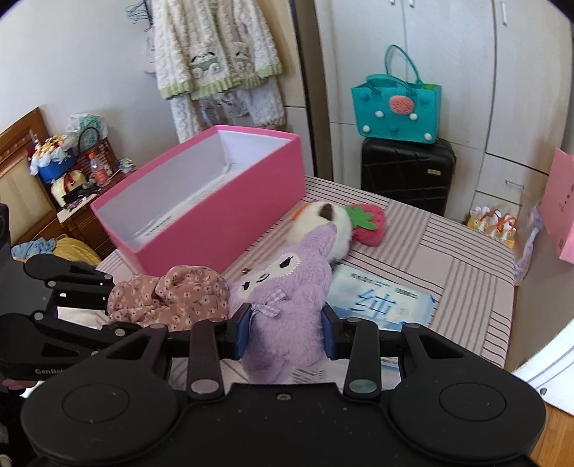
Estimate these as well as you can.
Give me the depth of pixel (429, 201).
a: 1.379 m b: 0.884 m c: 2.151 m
b
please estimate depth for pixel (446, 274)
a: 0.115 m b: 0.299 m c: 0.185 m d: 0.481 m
b
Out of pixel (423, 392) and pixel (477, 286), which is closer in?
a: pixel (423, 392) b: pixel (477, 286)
a
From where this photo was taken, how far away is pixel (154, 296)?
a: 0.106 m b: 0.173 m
b
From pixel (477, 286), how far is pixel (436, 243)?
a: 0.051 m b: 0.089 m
b
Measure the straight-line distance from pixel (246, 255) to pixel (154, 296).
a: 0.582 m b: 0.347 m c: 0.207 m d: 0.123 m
c
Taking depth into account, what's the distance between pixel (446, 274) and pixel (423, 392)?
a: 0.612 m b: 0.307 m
b
